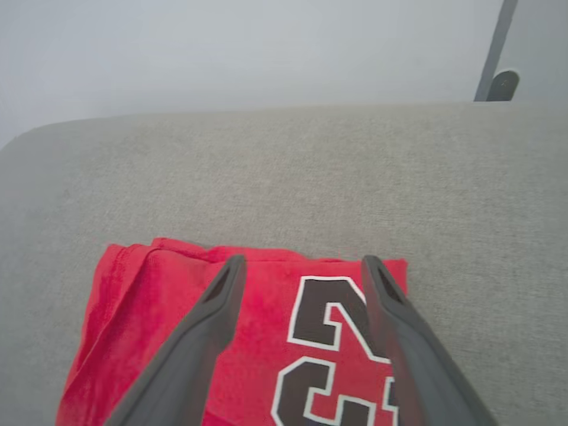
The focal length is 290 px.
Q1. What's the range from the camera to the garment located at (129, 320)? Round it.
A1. 19 cm.

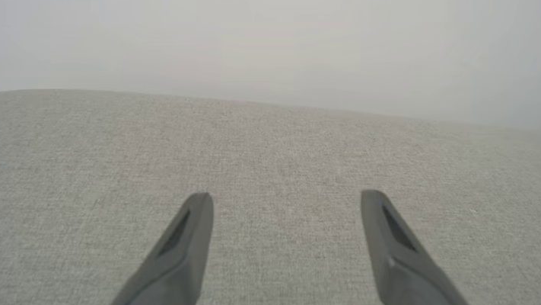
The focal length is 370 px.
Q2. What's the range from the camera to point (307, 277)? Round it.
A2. 20 cm.

